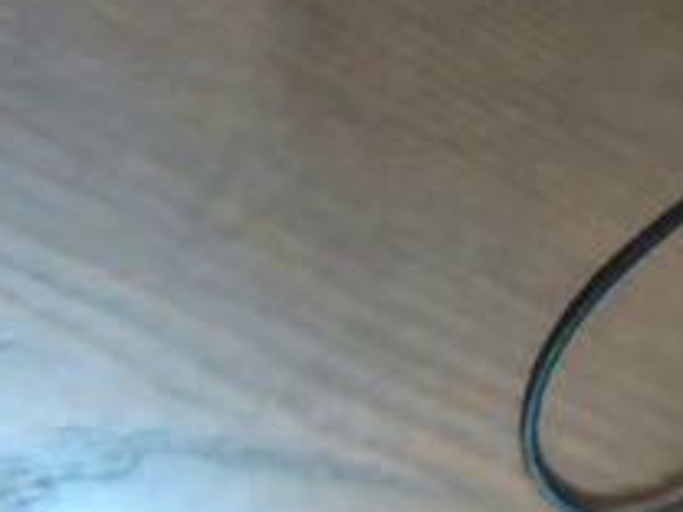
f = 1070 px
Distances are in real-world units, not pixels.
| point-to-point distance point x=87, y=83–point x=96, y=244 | 3.6 centimetres. |
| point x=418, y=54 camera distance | 27.1 centimetres. |
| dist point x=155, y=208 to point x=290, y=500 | 8.0 centimetres. |
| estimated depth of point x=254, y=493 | 27.8 centimetres. |
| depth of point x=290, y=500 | 28.0 centimetres. |
